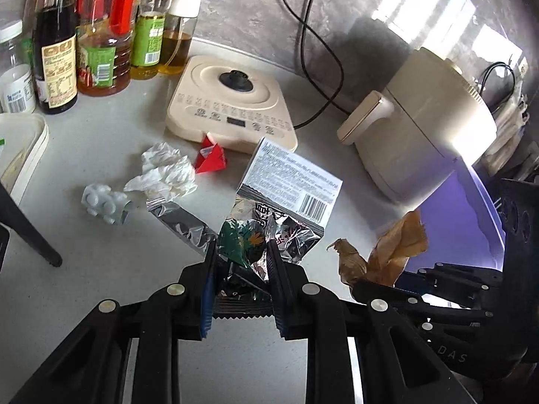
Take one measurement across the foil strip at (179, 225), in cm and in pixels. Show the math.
Actual span ≈ 2.1 cm
Opposite edges: (173, 233), (189, 212)
Span in pixels = √((189 - 173)² + (233 - 212)²) = 26 px
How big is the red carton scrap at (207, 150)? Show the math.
Actual span ≈ 4.1 cm
Opposite edges: (205, 135), (212, 172)
Span in pixels = √((212 - 205)² + (172 - 135)²) = 38 px
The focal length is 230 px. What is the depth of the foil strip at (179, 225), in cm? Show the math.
Depth = focal length · actual span / span in pixels = 230 · 2.1 / 26 = 18.6 cm
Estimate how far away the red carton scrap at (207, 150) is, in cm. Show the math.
Depth = focal length · actual span / span in pixels = 230 · 4.1 / 38 = 24.8 cm
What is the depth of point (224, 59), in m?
0.372
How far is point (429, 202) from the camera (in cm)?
24.9
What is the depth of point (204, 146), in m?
0.247
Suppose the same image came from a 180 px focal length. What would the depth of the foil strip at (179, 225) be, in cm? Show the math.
Depth = focal length · actual span / span in pixels = 180 · 2.1 / 26 = 14.5 cm
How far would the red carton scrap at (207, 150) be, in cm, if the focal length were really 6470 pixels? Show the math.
Depth = focal length · actual span / span in pixels = 6470 · 4.1 / 38 = 698.1 cm
